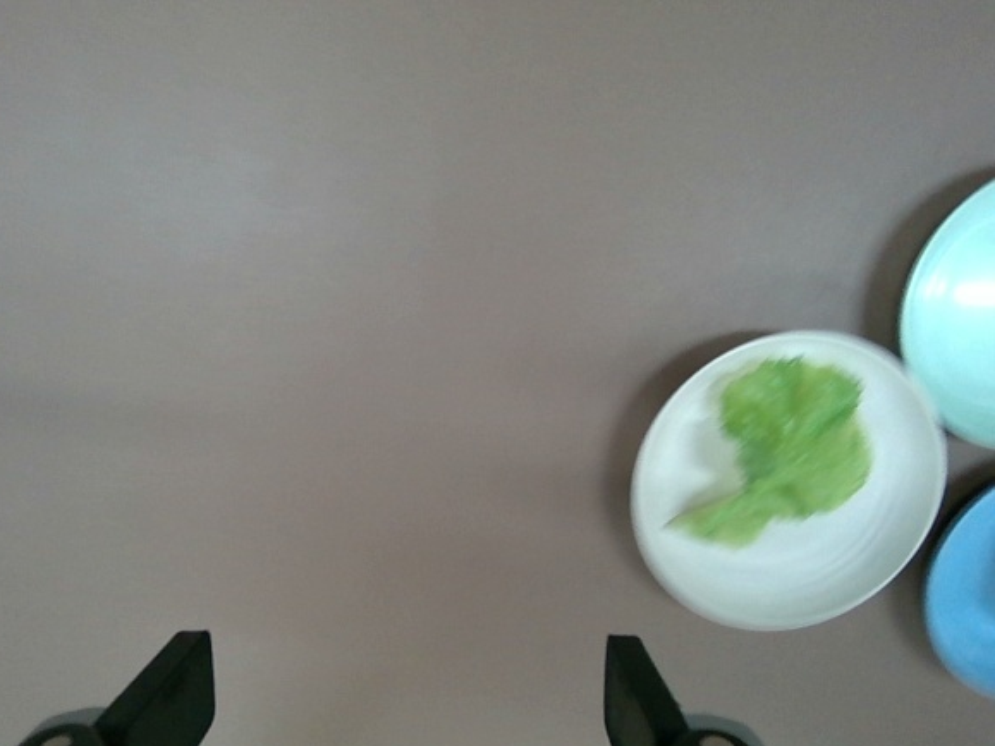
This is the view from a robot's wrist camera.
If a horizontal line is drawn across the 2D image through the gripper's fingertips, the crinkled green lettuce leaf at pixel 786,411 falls above it.
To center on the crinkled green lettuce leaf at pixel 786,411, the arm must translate right.
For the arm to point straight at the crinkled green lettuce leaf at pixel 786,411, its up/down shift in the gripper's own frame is 4.0 cm up.
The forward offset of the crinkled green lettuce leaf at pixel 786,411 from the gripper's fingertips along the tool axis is 32.8 cm.
